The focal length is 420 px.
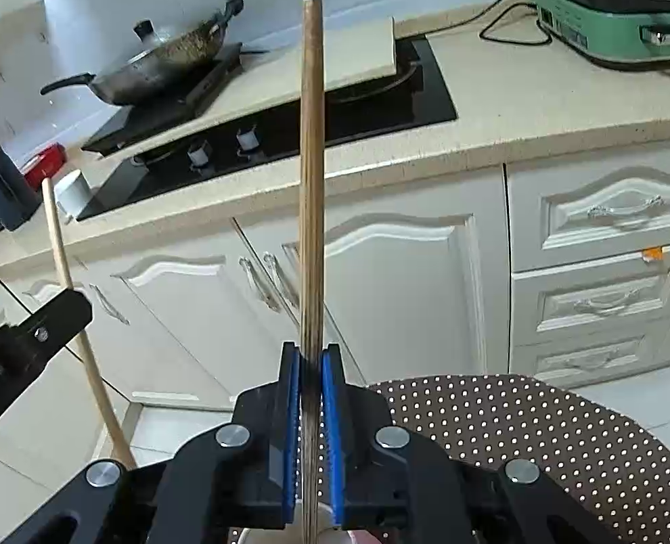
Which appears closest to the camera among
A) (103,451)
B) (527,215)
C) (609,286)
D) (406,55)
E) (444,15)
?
(527,215)

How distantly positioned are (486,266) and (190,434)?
1080mm

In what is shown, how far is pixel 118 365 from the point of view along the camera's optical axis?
109.6cm

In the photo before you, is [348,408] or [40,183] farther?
[40,183]

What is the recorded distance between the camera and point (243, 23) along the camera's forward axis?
898 millimetres

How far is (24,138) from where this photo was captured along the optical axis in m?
1.193

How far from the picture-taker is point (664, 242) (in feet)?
1.805

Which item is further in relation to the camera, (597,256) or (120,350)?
(120,350)

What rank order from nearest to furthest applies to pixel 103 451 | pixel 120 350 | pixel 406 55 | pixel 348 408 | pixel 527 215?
pixel 348 408
pixel 527 215
pixel 406 55
pixel 120 350
pixel 103 451

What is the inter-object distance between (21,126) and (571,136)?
1.660m

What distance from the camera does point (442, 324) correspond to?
0.761m

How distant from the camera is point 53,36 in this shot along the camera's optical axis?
898mm

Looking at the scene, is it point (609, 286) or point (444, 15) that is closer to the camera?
point (609, 286)

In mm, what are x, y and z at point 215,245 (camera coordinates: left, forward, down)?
(197, 670, -44)

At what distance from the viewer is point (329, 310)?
30.04 inches

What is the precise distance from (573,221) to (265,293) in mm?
535

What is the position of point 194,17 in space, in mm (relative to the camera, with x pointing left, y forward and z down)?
(354, 885, -655)

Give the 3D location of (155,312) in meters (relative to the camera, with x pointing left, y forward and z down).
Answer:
(0.390, 0.850, 0.091)

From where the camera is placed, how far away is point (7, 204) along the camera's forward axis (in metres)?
0.872

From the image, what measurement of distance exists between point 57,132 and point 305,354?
152.2 centimetres

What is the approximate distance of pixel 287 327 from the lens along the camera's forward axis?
0.822m

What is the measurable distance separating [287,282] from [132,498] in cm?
65.8

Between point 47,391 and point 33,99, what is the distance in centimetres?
97.6
